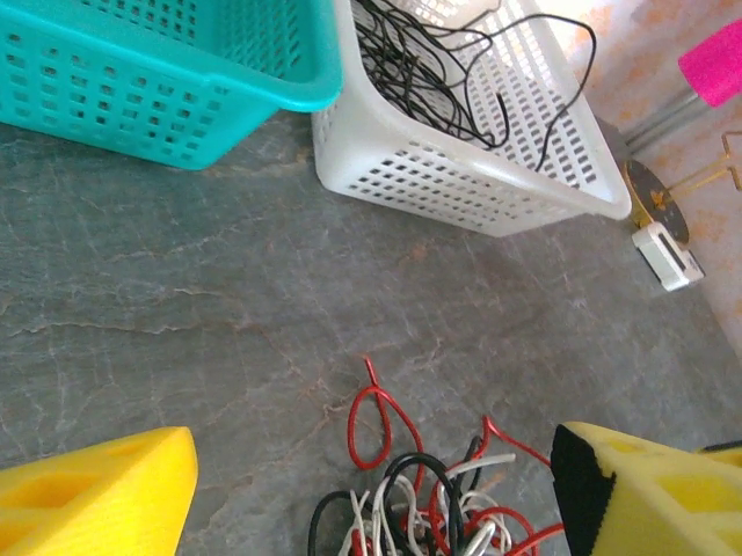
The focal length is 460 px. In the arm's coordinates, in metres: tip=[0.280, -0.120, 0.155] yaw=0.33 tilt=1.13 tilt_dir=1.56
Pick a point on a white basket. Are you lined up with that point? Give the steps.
White basket: at (379, 156)
Where the gripper would land, going straight down: (184, 509)
Offset right in the image ≈ 0.057 m
Offset up in the image ≈ 0.185 m
Image right, in the arm's axes = (cos(yaw), sin(yaw)) = (cos(0.33), sin(0.33)) = (0.946, 0.324)
Image up, in the arm's axes = (-sin(yaw), cos(yaw)) = (-0.324, 0.946)
Move = offset right · image right + offset up · image up = 0.057 · (0.946, 0.324) + 0.185 · (-0.324, 0.946) = (-0.006, 0.193) m
Goal = tip + move = (0.280, -0.120) + (-0.006, 0.193) = (0.274, 0.073) m
Distance to move = √((-0.006)² + 0.193²) = 0.193 m
Lined up (within 0.02 m)? 0.193 ≥ 0.02, so no
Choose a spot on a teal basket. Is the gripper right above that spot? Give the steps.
Teal basket: at (230, 70)
Where the gripper would land, going straight down: (184, 509)
Offset right in the image ≈ -0.040 m (as if seen from straight overhead; perspective puts the point's pixel right of the landing spot)
Offset up in the image ≈ 0.144 m
Image right, in the arm's axes = (cos(yaw), sin(yaw)) = (cos(0.33), sin(0.33)) = (0.946, 0.324)
Image up, in the arm's axes = (-sin(yaw), cos(yaw)) = (-0.324, 0.946)
Move = offset right · image right + offset up · image up = -0.040 · (0.946, 0.324) + 0.144 · (-0.324, 0.946) = (-0.084, 0.123) m
Goal = tip + move = (0.280, -0.120) + (-0.084, 0.123) = (0.196, 0.003) m
Distance to move = √((-0.084)² + 0.123²) = 0.149 m
Lined up (within 0.02 m)? 0.149 ≥ 0.02, so no
